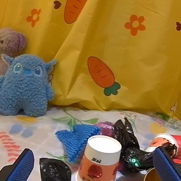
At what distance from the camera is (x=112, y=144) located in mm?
217

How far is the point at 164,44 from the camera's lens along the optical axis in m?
0.459

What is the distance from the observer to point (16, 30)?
561mm

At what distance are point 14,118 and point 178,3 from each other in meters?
0.672

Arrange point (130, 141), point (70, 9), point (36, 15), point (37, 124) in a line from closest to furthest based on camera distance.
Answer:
point (130, 141) < point (37, 124) < point (70, 9) < point (36, 15)

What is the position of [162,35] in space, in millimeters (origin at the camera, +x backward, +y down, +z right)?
(-453, -194, 243)

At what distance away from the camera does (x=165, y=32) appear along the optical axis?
0.446 metres

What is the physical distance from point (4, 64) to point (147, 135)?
56.7 centimetres

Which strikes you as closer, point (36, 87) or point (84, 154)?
point (84, 154)

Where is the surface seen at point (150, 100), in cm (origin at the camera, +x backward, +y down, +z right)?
(-53.6, 3.4, 22.6)

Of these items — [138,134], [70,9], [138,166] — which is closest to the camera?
[138,166]

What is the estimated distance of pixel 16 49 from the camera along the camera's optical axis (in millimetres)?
539

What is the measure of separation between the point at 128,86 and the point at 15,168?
0.512 m

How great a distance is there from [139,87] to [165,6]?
316mm

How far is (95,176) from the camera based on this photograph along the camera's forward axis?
7.77 inches

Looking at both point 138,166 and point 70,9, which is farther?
point 70,9

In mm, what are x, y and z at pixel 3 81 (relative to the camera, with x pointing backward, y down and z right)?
(-419, -34, -272)

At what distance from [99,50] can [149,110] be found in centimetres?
30.8

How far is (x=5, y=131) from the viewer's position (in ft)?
1.075

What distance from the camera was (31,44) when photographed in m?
0.555

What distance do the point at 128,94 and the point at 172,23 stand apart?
1.030 ft

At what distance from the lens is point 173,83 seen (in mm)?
499

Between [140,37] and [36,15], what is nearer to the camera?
[140,37]
